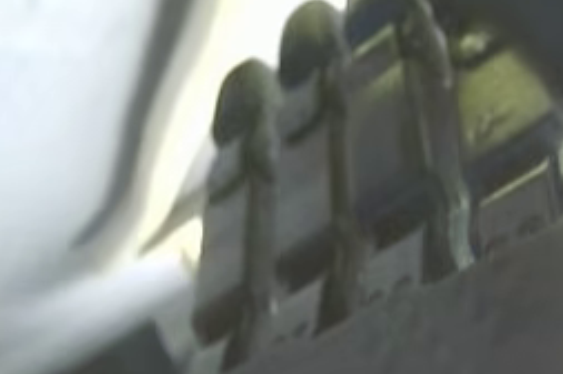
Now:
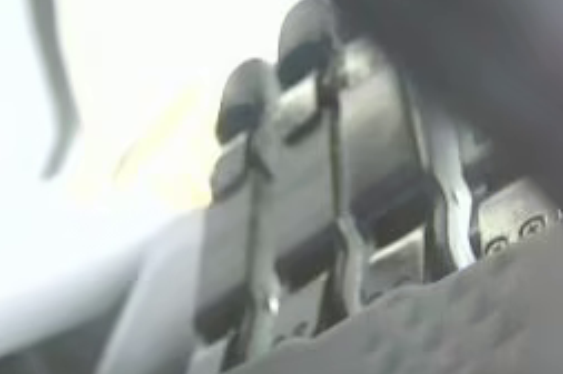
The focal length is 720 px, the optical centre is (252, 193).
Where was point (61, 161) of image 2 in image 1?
[99, 229]
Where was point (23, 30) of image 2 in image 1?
[117, 107]
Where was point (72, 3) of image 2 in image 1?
[175, 92]
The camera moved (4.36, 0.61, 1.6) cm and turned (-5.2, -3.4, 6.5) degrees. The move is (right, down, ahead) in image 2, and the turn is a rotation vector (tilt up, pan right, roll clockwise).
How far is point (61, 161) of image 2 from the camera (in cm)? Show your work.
Match in image 1: (99, 229)
Lens distortion: small
Without the rotation = (99, 229) rotated by (5.2, 3.4, -6.5) degrees = (145, 178)
Disparity in x = 145 - 61 = 84 px
Pixels from centre = 145 - 252 = -107 px
Depth = (focal length · move right - pixels from centre · move ahead) / disparity = (720 · 4.36 - (-107) · 1.6) / 84 = (3139.2 - (-171.2)) / 84 = 3310.4 / 84 = 39.4 cm
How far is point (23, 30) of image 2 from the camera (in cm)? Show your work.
Match in image 1: (117, 107)
Lens distortion: small
Without the rotation = (117, 107) rotated by (5.2, 3.4, -6.5) degrees = (147, 55)
Disparity in x = 147 - 23 = 124 px
Pixels from centre = 147 - 252 = -105 px
Depth = (focal length · move right - pixels from centre · move ahead) / disparity = (720 · 4.36 - (-105) · 1.6) / 124 = (3139.2 - (-168)) / 124 = 3307.2 / 124 = 26.7 cm
